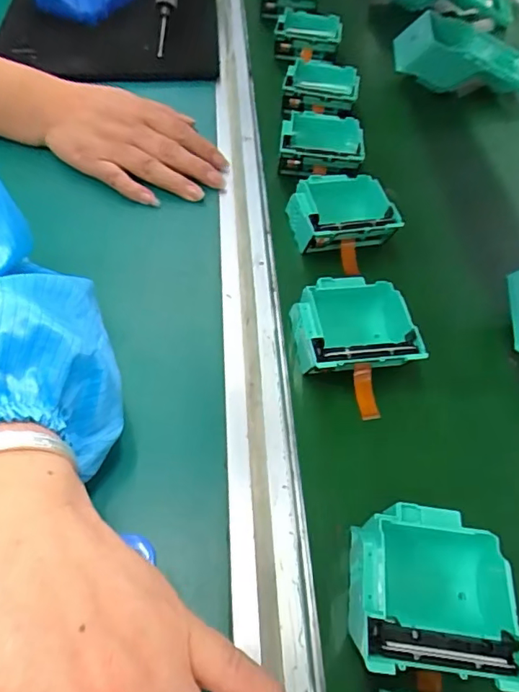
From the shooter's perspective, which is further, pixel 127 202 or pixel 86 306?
pixel 127 202

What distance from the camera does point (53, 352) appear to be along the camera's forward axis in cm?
24.4

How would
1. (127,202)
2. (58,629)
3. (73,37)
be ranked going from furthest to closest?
(73,37) > (127,202) > (58,629)

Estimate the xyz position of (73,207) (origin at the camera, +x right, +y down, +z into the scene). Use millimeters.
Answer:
(-168, -126, 470)

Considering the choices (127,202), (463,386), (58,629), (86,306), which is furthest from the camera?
(127,202)

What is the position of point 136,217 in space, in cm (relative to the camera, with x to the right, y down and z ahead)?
(-10.8, -11.3, 45.5)

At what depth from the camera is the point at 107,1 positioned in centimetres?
61.9

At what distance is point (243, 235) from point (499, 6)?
650mm

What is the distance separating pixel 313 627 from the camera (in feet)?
0.870

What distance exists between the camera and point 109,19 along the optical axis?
24.30 inches

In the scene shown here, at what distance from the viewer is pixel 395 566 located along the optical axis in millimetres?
275

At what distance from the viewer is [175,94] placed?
548mm

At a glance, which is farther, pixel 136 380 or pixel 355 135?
pixel 136 380

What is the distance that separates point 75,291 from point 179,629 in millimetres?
184

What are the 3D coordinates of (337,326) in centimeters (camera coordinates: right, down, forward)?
(5.7, -1.4, 37.5)

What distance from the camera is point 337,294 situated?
1.205ft

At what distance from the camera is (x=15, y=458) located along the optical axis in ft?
0.685

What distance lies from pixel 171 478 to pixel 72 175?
0.344 metres

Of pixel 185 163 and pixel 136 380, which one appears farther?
pixel 136 380

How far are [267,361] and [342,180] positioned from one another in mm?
185

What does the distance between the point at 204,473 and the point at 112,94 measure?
0.401 metres

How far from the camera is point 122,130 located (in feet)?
1.465

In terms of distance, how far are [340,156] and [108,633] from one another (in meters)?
0.403
